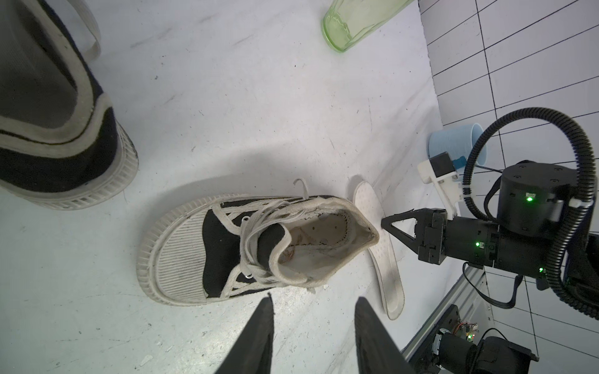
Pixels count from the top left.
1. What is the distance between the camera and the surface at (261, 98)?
Approx. 26.7cm
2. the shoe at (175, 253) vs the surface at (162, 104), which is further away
The surface at (162, 104)
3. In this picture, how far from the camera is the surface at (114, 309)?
Approx. 18.0cm
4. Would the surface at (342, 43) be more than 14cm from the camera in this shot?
Yes
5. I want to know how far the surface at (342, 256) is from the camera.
Approx. 24.3cm
